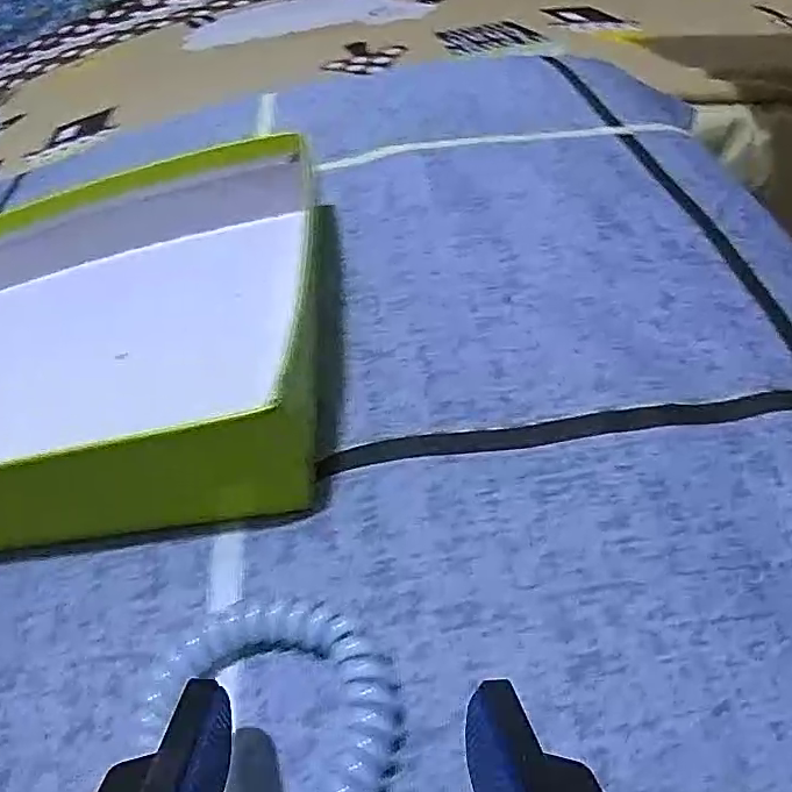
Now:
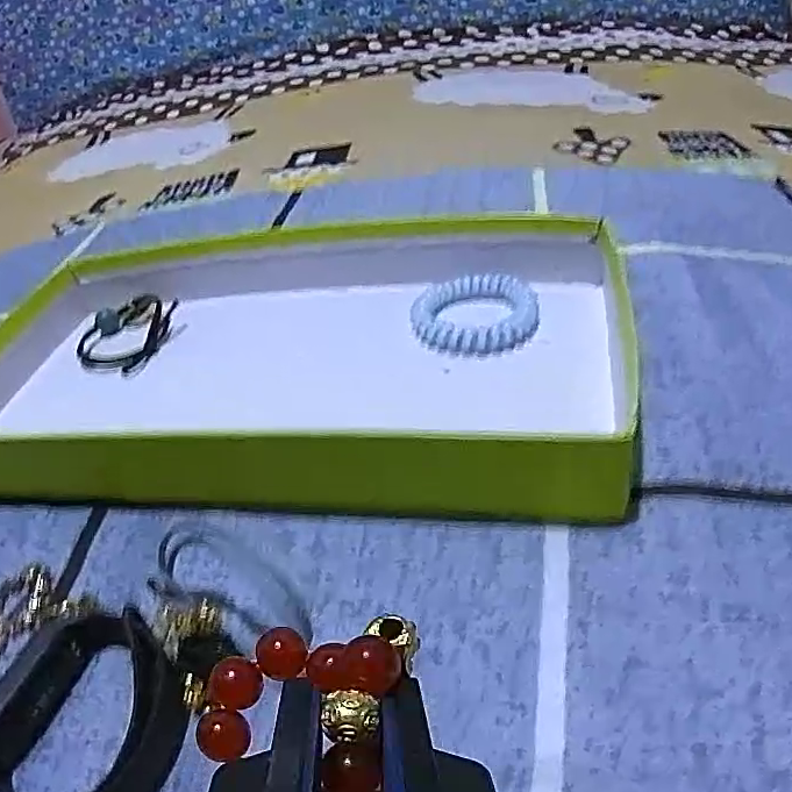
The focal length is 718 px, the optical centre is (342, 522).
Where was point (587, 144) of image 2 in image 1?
[358, 59]
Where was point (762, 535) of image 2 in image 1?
[498, 496]
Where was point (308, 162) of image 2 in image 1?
[70, 136]
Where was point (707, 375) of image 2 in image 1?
[436, 292]
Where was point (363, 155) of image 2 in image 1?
[123, 117]
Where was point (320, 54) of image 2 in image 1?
[95, 21]
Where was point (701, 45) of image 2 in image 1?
out of view
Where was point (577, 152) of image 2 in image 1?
[346, 69]
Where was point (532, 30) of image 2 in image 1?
out of view
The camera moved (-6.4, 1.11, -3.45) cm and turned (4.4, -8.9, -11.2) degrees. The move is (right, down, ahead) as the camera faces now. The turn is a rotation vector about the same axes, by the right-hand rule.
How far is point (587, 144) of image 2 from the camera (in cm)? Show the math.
In image 1: (358, 59)
Lens distortion: too large to triangulate
Depth by eye ≈ 62.6 cm
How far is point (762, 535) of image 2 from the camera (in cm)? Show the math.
In image 1: (498, 496)
Lens distortion: too large to triangulate
Depth by eye ≈ 18.3 cm
